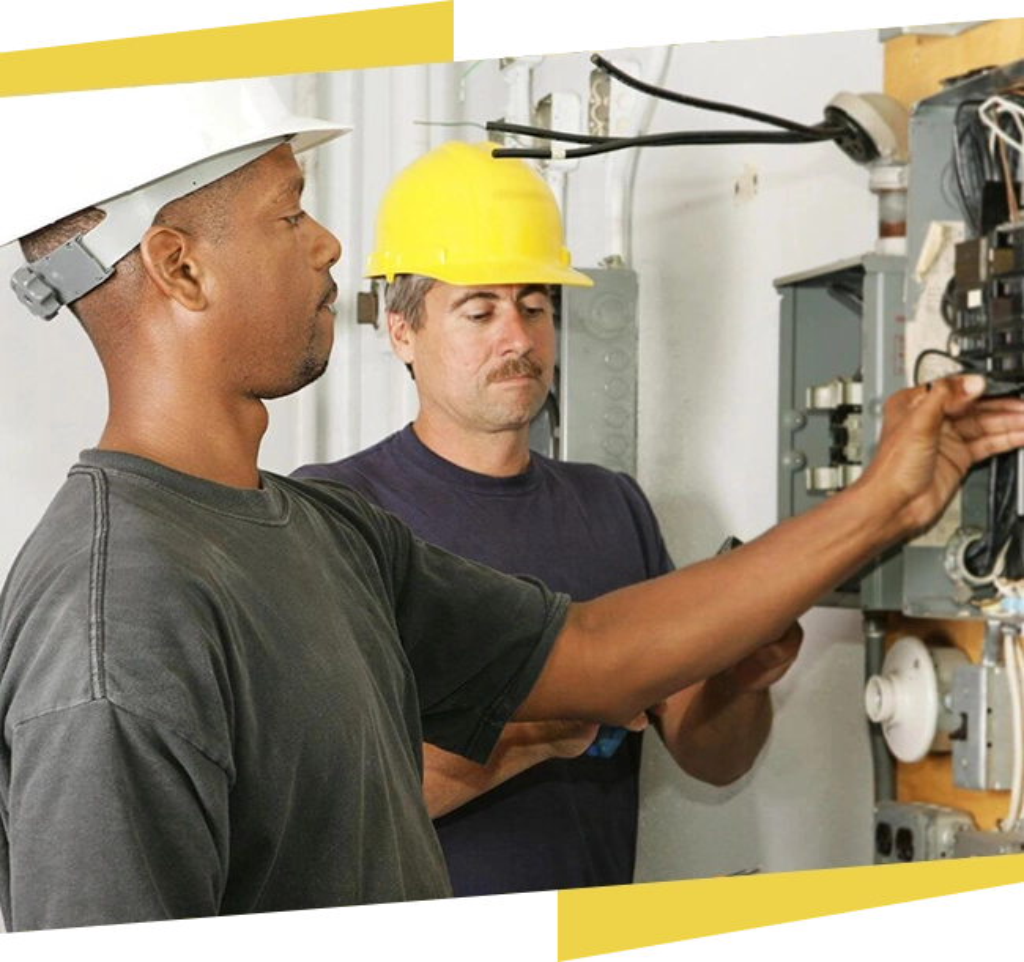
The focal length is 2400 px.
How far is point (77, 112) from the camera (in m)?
2.244
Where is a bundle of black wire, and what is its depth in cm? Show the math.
Location: (667, 139)
Opposite edges: (490, 129), (843, 126)
Span in the image = √((843 - 490)² + (129 - 126)²) = 353 px
Actual span ≈ 41.4 cm
Distance from the camera = focal length · actual span / span in the image = 2400 · 41.4 / 353 = 281.5 cm
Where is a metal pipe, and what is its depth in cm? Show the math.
Location: (876, 729)
Opposite edges: (871, 611), (884, 800)
Span in the image = √((884 - 871)² + (800 - 611)²) = 189 px
Actual span ≈ 22.8 cm
Distance from the camera = focal length · actual span / span in the image = 2400 · 22.8 / 189 = 289.5 cm
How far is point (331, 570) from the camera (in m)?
2.255
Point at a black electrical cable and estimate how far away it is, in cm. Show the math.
Location: (657, 140)
Opposite edges: (497, 153), (818, 140)
Span in the image = √((818 - 497)² + (153 - 140)²) = 321 px
Actual span ≈ 37.1 cm
Distance from the camera = focal length · actual span / span in the image = 2400 · 37.1 / 321 = 277.4 cm
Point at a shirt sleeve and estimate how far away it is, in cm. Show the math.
Location: (468, 641)
Opposite edges: (396, 518), (487, 758)
Span in the image = √((487 - 396)² + (758 - 518)²) = 257 px
Actual span ≈ 26.1 cm
Distance from the camera = focal length · actual span / span in the image = 2400 · 26.1 / 257 = 243.7 cm
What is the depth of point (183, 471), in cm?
220.2
